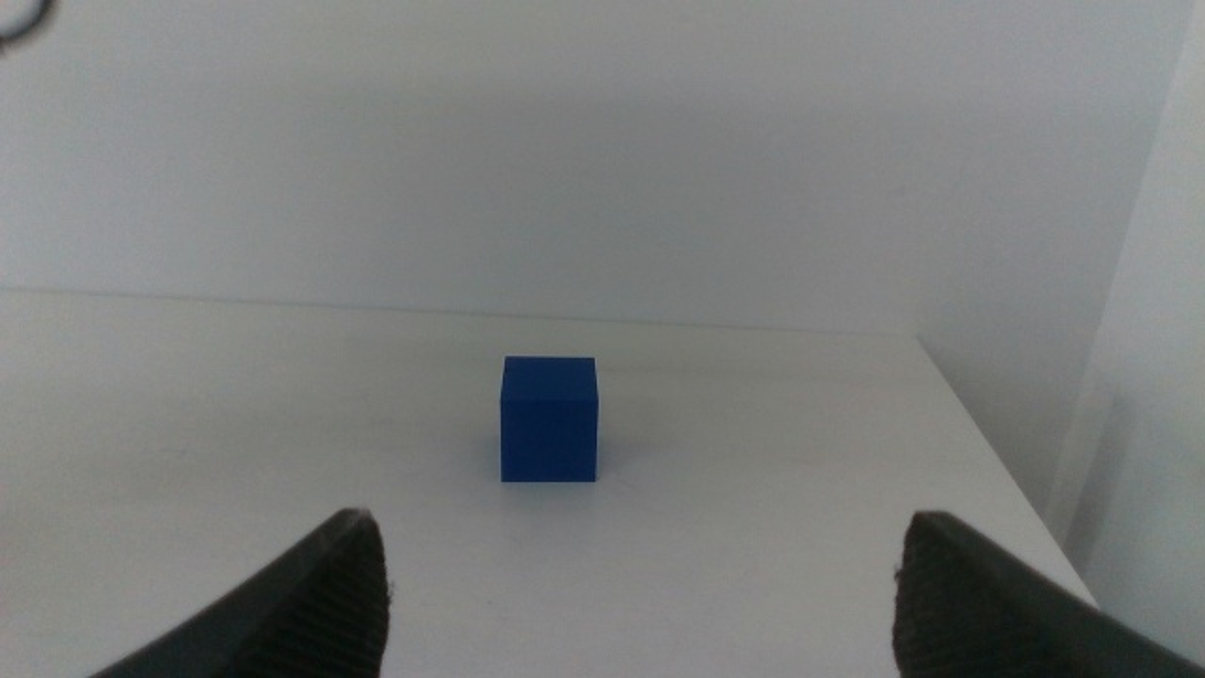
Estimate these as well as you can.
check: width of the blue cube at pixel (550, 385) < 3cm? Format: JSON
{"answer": false}
